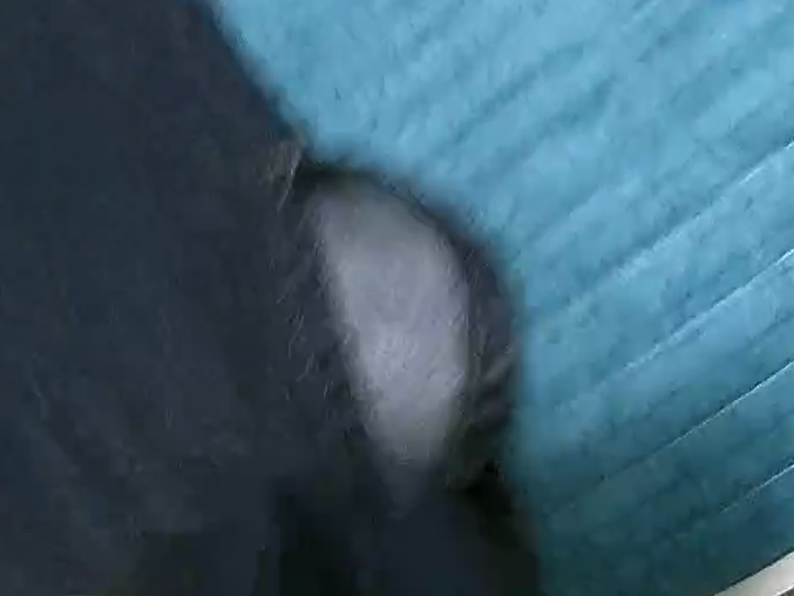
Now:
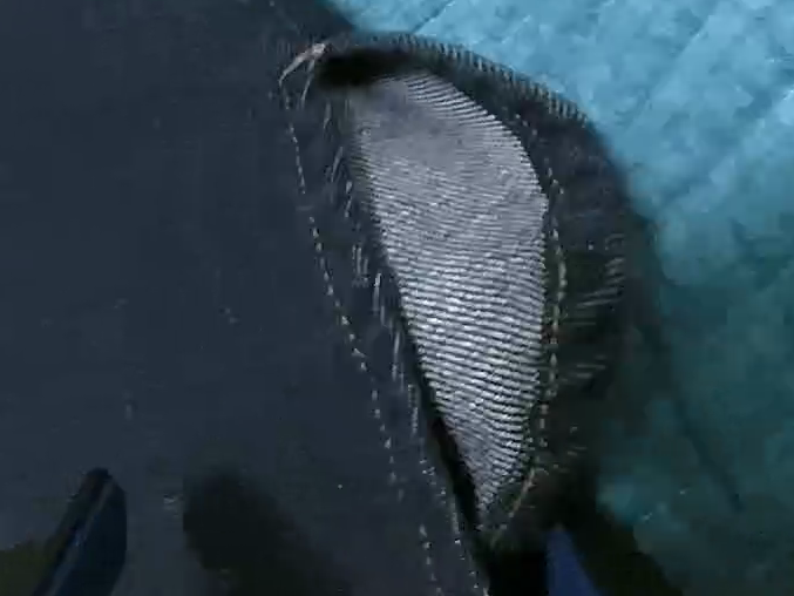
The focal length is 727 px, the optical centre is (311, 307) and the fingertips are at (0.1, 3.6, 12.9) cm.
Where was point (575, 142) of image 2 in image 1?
[484, 262]
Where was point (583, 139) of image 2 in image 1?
[481, 258]
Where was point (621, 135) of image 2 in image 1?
[512, 262]
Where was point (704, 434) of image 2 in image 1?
[532, 488]
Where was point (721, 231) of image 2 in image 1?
[572, 342]
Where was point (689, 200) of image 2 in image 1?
[553, 315]
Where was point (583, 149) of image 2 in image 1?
[481, 265]
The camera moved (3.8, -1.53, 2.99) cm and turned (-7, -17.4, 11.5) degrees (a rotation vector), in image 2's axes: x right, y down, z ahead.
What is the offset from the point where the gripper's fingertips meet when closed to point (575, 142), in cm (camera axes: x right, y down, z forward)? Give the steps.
Match in image 1: (484, 262)
Lens distortion: too large to triangulate
Estimated depth ≈ 12.5 cm
Right of the camera ≈ 4.9 cm
Down from the camera ≈ -3.0 cm
Offset = (right, down, depth) − fingertips = (4.9, -3.0, 12.5) − (0.1, 3.6, 12.9) = (4.8, -6.6, -0.4) cm
Between the fingers? no
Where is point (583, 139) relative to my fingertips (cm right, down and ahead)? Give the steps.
Match in image 1: (481, 258)
Lens distortion: too large to triangulate
Estimated depth ≈ 12.7 cm
Right of the camera ≈ 5.1 cm
Down from the camera ≈ -3.2 cm
Offset = (right, down, depth) − fingertips = (5.1, -3.2, 12.7) − (0.1, 3.6, 12.9) = (5.0, -6.8, -0.2) cm
Between the fingers? no
